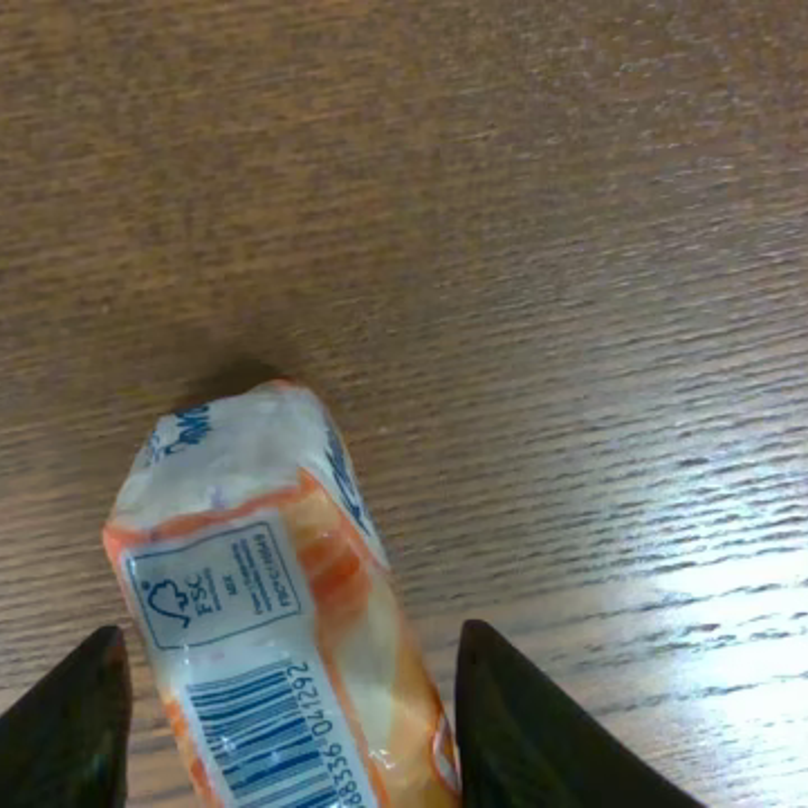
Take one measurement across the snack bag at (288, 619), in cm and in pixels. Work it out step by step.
Actual size ≈ 2.8 cm
Edge pixels: (156, 669), (389, 581)
Apparent size = √((389 − 156)² + (669 − 581)²) = 249 px
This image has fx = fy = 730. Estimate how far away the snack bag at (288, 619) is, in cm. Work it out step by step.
Distance from the camera = focal length × actual size ÷ apparent size = 730 × 2.8 ÷ 249 = 8.2 cm
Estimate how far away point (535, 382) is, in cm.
12.8
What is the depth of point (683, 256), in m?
0.126
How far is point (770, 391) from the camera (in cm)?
13.1
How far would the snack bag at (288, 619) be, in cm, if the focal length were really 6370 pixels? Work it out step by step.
Distance from the camera = focal length × actual size ÷ apparent size = 6370 × 2.8 ÷ 249 = 71.6 cm
